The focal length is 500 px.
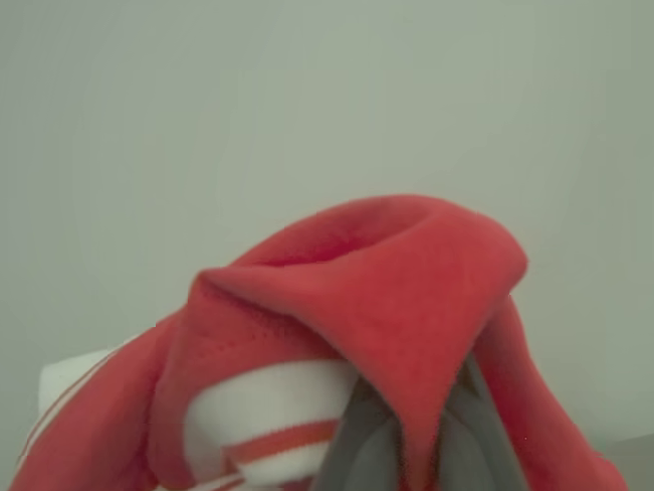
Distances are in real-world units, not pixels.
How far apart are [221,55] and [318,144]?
0.373 ft

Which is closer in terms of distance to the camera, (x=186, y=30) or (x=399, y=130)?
(x=186, y=30)

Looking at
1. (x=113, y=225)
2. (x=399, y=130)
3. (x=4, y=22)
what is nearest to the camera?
(x=4, y=22)

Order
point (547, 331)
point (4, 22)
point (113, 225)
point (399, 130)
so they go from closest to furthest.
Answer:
1. point (4, 22)
2. point (113, 225)
3. point (399, 130)
4. point (547, 331)

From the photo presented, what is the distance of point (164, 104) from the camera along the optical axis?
45.3cm

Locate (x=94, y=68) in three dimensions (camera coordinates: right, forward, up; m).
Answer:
(-0.181, 0.431, 0.139)

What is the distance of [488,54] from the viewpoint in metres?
0.524

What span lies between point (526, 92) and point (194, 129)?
360 millimetres

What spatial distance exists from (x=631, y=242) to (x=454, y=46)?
39.0cm

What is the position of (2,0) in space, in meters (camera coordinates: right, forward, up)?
(-0.232, 0.402, 0.176)

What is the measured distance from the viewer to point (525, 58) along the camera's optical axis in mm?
535

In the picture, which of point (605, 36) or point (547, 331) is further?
point (547, 331)

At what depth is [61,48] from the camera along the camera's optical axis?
0.421 meters

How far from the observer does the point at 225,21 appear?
0.448 meters

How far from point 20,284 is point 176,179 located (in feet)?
0.511

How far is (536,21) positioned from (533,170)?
164 millimetres

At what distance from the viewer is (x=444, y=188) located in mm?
554

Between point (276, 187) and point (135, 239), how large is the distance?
0.444 feet

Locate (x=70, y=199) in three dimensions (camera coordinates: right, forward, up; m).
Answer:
(-0.212, 0.455, 0.038)

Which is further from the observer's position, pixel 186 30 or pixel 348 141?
pixel 348 141

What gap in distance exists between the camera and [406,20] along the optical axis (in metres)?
0.491

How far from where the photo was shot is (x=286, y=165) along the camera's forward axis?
0.501 metres

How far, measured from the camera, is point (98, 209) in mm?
465
